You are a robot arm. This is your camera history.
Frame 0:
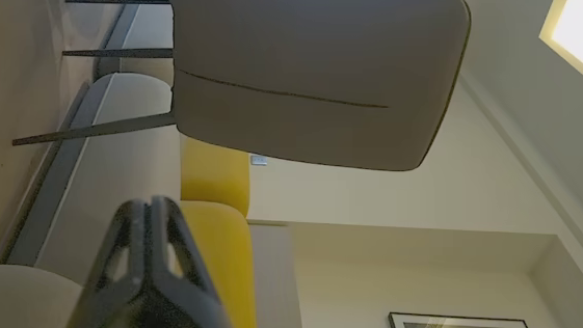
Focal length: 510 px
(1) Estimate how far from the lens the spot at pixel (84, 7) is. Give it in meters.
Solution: 1.67 m
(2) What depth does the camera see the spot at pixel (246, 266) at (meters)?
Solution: 2.16 m
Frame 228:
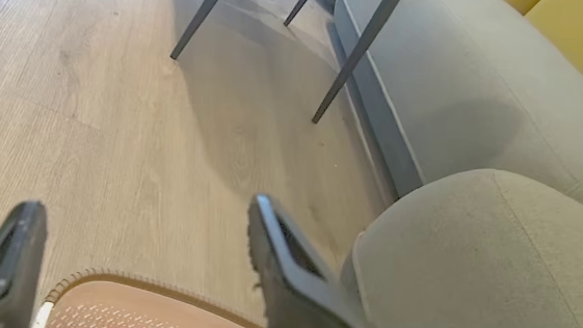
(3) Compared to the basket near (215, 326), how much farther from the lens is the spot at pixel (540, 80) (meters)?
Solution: 0.67 m
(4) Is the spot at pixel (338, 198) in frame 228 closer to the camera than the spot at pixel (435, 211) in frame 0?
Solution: yep
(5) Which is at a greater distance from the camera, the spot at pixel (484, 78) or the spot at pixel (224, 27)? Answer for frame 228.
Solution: the spot at pixel (224, 27)
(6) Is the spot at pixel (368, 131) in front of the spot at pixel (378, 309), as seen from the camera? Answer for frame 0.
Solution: yep
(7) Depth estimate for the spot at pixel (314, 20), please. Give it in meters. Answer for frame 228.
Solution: 1.77 m
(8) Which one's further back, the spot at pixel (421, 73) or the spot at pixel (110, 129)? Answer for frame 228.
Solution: the spot at pixel (421, 73)
